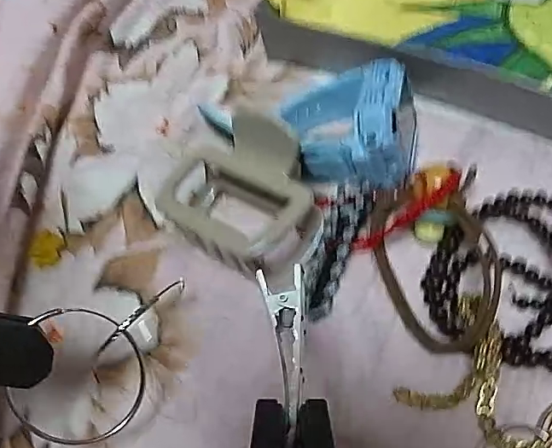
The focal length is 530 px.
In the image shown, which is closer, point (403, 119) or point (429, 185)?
point (429, 185)

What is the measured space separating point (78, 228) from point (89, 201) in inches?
0.64

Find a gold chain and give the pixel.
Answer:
[485,379]

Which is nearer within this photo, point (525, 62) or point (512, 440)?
point (512, 440)

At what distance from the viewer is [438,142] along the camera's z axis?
0.23 m

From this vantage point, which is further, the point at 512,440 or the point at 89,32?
the point at 89,32

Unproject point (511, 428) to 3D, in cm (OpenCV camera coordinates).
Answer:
(7.4, 6.3, 14.4)

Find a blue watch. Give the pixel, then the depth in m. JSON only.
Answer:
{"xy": [365, 119], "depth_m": 0.195}

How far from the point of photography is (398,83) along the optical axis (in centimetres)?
20.4

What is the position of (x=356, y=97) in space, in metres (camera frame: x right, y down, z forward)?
(0.036, -0.059, 0.236)

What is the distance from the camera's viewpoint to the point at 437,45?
269mm

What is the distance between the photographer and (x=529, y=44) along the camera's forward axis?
256 mm

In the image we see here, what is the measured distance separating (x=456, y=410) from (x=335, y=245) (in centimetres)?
7.3

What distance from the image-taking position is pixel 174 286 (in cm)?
20.3

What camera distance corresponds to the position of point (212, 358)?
17.9cm

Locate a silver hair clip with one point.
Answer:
[284,332]

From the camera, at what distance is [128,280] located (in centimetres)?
21.1

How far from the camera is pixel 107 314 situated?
0.658 ft

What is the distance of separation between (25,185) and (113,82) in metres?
0.10

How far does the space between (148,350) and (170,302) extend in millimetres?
21
